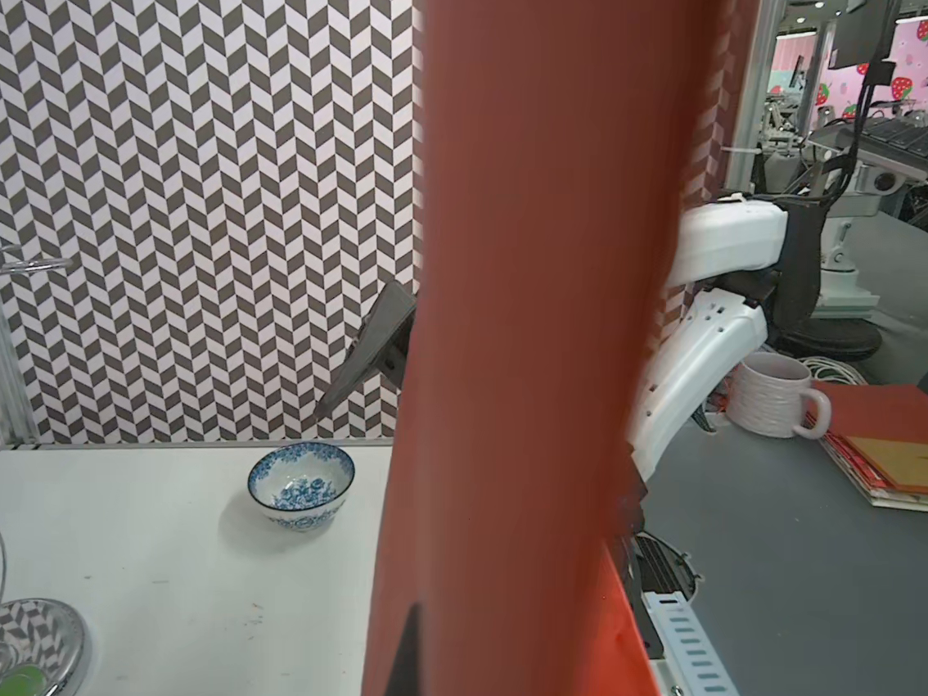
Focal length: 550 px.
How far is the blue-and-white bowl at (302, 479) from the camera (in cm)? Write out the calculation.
Physical size ~ 10.8 cm
Edge pixels: (281, 525), (315, 442)
Apparent size = sqrt((315 - 281)**2 + (525 - 442)**2) = 90 px
Distance = focal length * physical size / apparent size = 550 * 10.8 / 90 = 66.0 cm
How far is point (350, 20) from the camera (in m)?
0.664
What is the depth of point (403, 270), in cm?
77.6
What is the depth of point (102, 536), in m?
0.608
